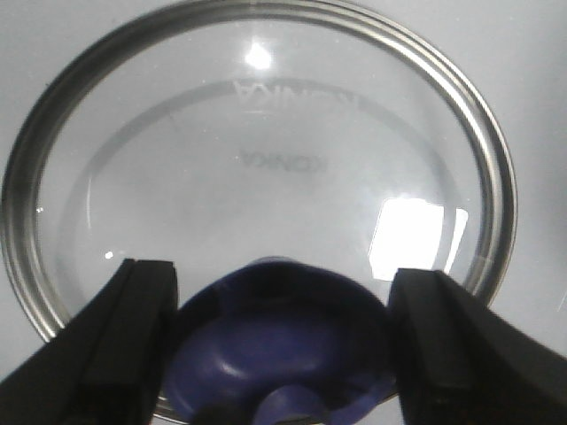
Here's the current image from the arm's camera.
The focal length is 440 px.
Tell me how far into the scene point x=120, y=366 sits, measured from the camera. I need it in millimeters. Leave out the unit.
78

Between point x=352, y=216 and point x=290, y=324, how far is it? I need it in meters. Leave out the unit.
0.08

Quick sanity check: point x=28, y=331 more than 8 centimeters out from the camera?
yes

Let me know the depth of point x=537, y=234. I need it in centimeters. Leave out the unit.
18

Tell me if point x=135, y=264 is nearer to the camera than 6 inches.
yes

